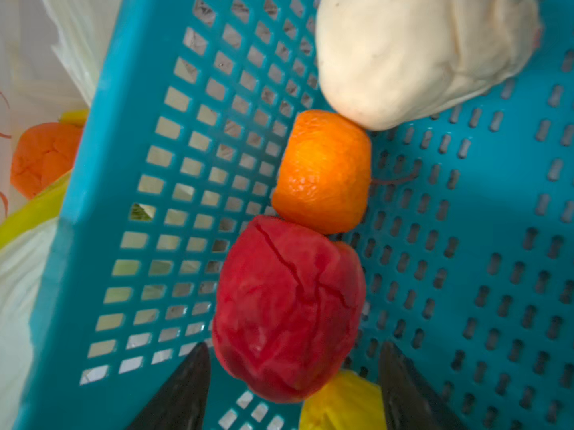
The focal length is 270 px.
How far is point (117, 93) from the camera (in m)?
0.087
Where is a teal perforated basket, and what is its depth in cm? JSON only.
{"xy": [540, 256], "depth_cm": 11.7}
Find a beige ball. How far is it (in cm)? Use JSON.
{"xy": [415, 39], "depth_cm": 8.9}
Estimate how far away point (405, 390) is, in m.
0.072
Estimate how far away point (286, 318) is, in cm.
9.7
